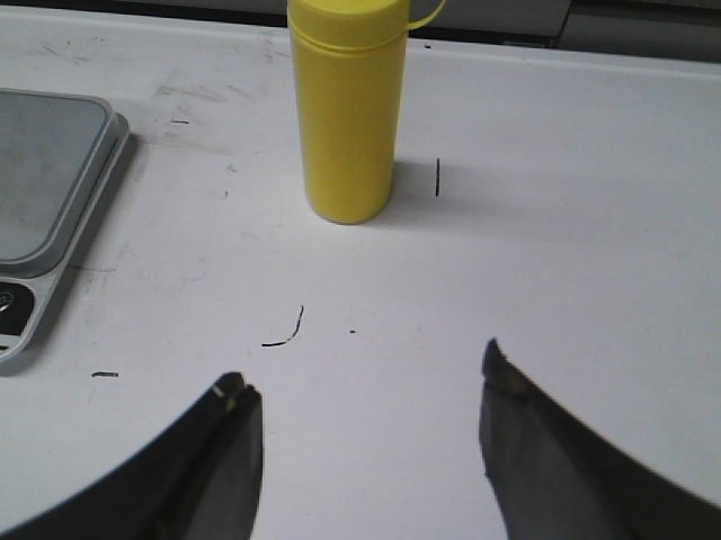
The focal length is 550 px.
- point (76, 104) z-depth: 39.9 cm
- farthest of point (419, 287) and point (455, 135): point (455, 135)
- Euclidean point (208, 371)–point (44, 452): 9.4 cm
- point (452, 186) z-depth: 41.6 cm
